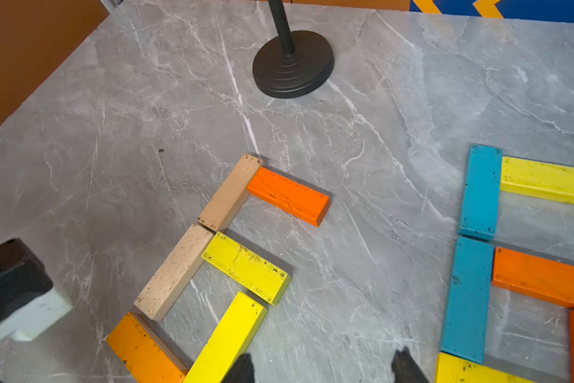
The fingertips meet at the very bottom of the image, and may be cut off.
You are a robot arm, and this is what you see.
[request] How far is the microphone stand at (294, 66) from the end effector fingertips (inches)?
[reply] ~15.0 in
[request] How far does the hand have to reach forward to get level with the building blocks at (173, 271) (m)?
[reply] ~0.179 m
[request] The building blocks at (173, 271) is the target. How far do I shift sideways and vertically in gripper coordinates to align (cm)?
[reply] Left 15.2 cm / down 11.2 cm
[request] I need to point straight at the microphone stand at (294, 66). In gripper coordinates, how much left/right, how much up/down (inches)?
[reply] Left 1.8 in / up 1.9 in
